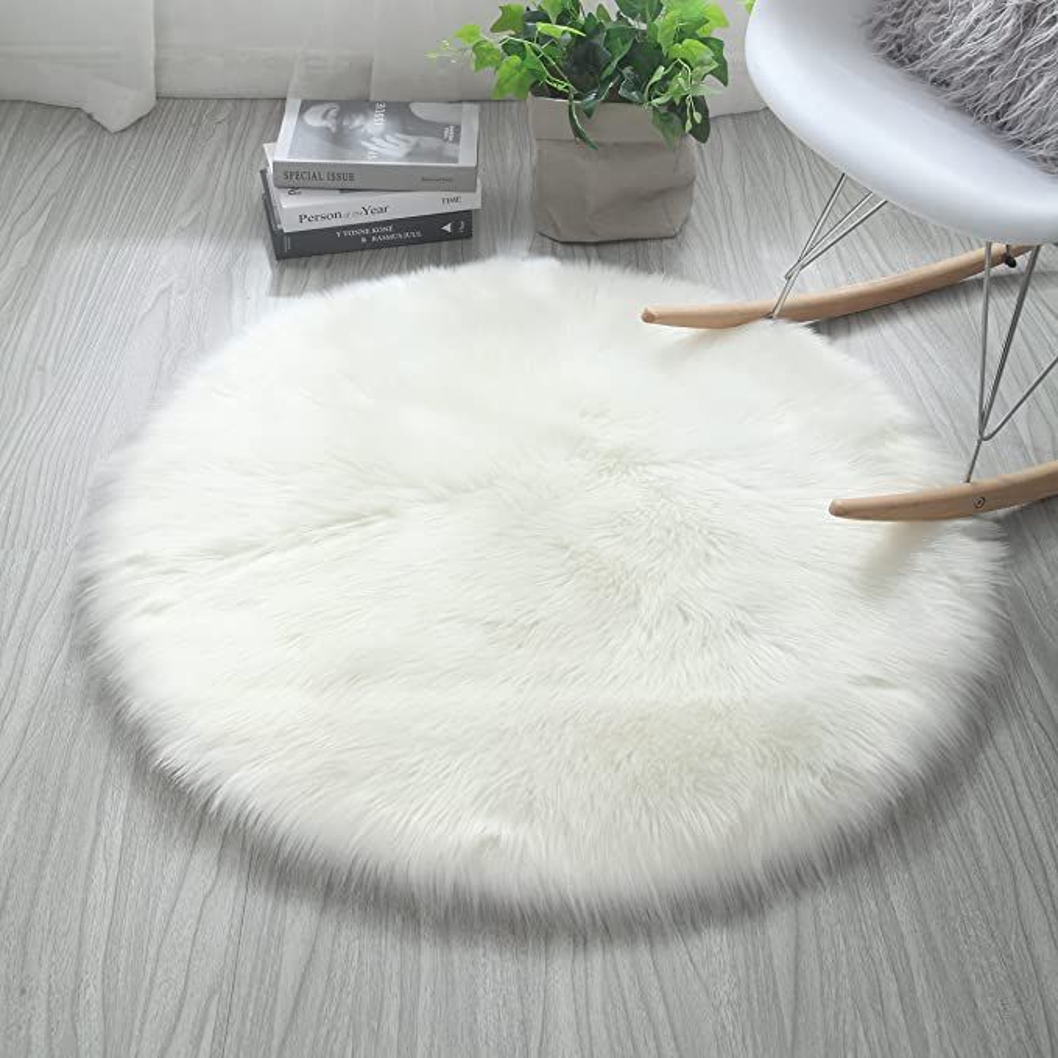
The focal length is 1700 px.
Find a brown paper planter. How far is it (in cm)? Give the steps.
Position in the image: (608, 175)
Opposite edges: (536, 155), (692, 198)
Span in pixels = √((692 - 536)² + (198 - 155)²) = 162 px
Actual span ≈ 19.7 cm
Distance = focal length × actual span / span in pixels = 1700 × 19.7 / 162 = 206.7 cm
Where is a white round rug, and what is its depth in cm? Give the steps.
Position in the image: (538, 589)
Opposite edges: (83, 552), (993, 633)
Span in pixels = √((993 - 83)² + (633 - 552)²) = 914 px
Actual span ≈ 91.9 cm
Distance = focal length × actual span / span in pixels = 1700 × 91.9 / 914 = 170.9 cm
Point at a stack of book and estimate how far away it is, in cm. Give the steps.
Position in the image: (370, 175)
Opposite edges: (264, 190), (476, 161)
Span in pixels = √((476 - 264)² + (190 - 161)²) = 214 px
Actual span ≈ 26.3 cm
Distance = focal length × actual span / span in pixels = 1700 × 26.3 / 214 = 208.9 cm
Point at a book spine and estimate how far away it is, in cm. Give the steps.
Position in the image: (371, 236)
Opposite edges: (273, 246), (472, 225)
Span in pixels = √((472 - 273)² + (246 - 225)²) = 200 px
Actual span ≈ 25.0 cm
Distance = focal length × actual span / span in pixels = 1700 × 25.0 / 200 = 212.5 cm
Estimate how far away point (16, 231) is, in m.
2.133
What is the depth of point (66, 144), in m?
2.276
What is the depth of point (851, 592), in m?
1.721
